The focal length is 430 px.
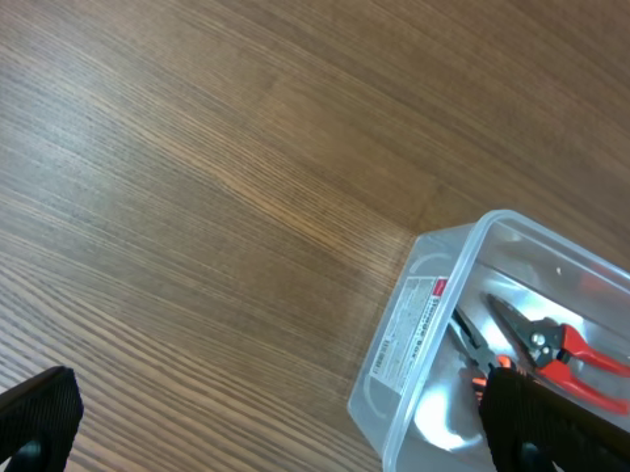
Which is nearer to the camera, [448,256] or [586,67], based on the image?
[448,256]

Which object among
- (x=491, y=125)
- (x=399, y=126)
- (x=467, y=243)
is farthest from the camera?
(x=491, y=125)

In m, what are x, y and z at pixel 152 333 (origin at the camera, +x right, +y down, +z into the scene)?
(-0.119, 0.072, 0.304)

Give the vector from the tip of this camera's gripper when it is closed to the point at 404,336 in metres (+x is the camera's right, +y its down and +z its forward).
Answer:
(0.068, 0.034, 0.199)

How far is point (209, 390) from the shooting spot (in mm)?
314

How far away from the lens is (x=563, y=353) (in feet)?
1.264

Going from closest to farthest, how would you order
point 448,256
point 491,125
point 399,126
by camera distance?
point 448,256 < point 399,126 < point 491,125

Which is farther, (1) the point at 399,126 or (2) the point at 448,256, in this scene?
(1) the point at 399,126

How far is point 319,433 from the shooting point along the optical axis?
1.102 ft

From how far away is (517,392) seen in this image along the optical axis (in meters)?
0.085

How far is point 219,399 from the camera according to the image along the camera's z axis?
31.6cm

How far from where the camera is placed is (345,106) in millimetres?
355

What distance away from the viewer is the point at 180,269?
311mm

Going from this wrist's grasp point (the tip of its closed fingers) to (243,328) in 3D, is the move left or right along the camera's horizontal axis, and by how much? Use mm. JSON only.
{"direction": "left", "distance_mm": 47}

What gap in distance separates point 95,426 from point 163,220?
0.155 metres

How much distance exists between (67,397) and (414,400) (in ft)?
0.658

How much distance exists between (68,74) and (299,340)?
0.864 ft

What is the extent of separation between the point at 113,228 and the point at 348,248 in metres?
0.181

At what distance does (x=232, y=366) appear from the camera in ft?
1.048

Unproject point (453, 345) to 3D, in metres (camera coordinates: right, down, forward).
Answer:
(0.117, 0.093, 0.371)

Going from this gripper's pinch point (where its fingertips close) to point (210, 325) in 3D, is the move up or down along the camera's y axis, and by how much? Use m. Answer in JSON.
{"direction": "down", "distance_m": 0.034}

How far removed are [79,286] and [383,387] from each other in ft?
0.732

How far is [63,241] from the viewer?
290 millimetres

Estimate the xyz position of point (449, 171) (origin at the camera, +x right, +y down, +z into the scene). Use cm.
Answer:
(11.6, -5.6, 37.9)

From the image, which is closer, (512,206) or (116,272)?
(116,272)

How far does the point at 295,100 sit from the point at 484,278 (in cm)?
22.2

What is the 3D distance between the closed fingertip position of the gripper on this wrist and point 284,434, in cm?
26.3
